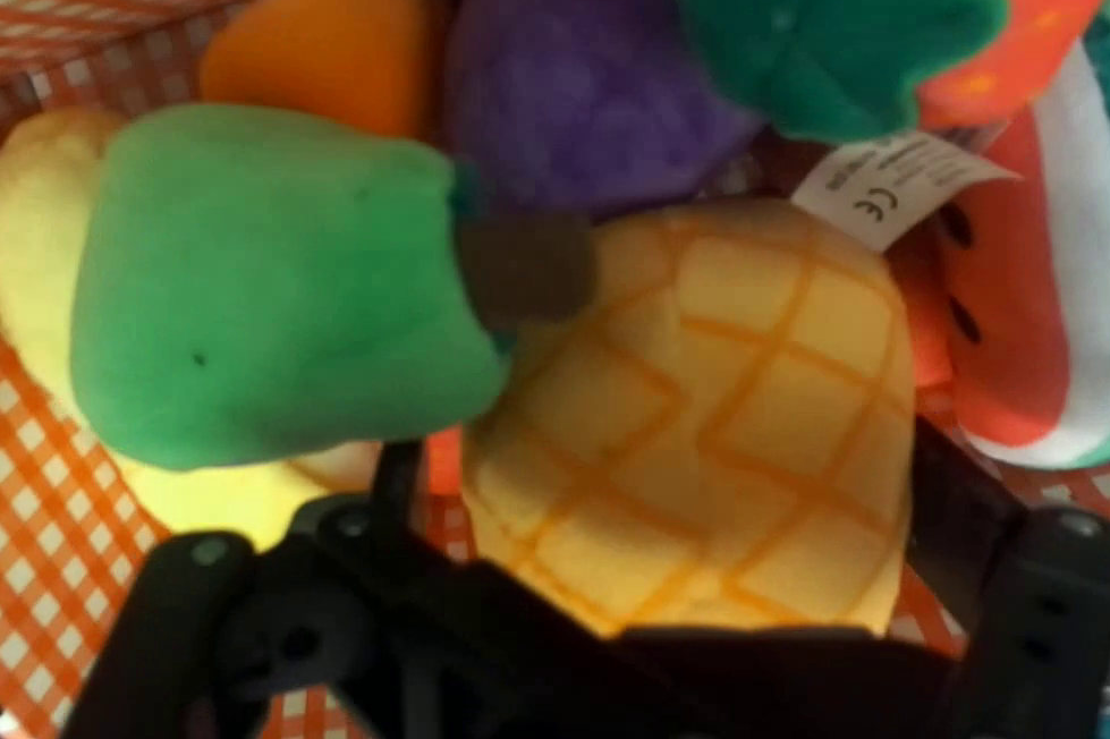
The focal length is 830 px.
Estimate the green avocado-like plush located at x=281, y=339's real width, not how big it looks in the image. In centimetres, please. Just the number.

5.6

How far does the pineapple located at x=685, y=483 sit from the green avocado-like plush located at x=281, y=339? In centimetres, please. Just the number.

6.1

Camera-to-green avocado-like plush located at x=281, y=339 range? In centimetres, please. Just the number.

11.4

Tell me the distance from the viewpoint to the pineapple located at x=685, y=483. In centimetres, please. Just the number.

12.0

